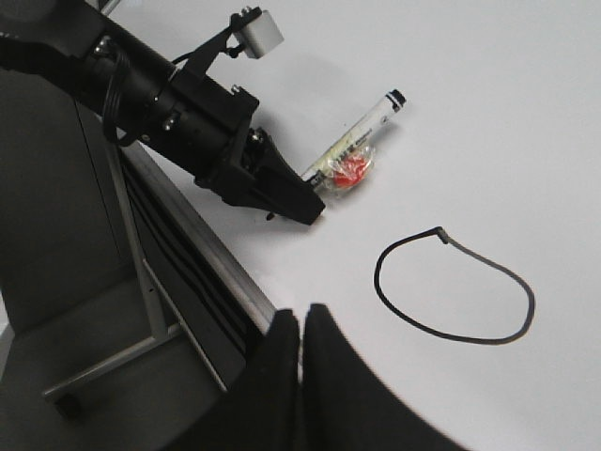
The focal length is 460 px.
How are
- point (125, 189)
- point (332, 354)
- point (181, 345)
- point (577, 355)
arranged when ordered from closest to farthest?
point (332, 354), point (577, 355), point (125, 189), point (181, 345)

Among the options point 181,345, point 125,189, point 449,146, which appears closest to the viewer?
point 449,146

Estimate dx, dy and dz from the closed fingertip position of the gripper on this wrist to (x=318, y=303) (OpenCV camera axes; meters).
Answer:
(0.010, 0.035, 0.233)

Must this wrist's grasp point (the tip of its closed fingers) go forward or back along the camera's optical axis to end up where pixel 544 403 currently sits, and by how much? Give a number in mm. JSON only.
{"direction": "forward", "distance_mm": 151}

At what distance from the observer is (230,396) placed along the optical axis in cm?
7.5

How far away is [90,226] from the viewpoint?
1.185 m

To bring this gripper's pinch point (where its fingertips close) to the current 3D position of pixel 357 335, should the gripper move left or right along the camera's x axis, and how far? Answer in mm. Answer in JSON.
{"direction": "right", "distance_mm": 37}

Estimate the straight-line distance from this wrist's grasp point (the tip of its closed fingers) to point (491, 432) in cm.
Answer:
21.6

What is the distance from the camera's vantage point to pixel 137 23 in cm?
59.3

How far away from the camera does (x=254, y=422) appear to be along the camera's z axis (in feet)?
0.222

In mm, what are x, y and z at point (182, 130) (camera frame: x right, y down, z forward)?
(-77, -54, 293)

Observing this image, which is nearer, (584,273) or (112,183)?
(584,273)

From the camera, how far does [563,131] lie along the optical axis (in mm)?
311

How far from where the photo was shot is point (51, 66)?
26.8 cm

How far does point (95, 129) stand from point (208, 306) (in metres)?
0.568

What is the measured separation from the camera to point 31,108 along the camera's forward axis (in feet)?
2.888

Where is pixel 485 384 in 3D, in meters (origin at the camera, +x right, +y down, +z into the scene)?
(0.111, 0.104, 0.285)

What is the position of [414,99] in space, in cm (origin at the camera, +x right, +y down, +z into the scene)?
(8.9, -9.3, 37.0)

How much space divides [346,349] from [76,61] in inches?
9.89

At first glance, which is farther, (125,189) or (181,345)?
(181,345)

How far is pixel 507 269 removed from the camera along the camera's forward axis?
300 millimetres

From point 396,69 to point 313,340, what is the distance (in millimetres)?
336

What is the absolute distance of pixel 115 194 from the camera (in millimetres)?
1138

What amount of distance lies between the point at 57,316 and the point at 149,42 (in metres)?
1.140

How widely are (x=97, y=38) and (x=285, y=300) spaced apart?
0.220m

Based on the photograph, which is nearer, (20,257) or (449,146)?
(449,146)

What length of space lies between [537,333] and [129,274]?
1285mm
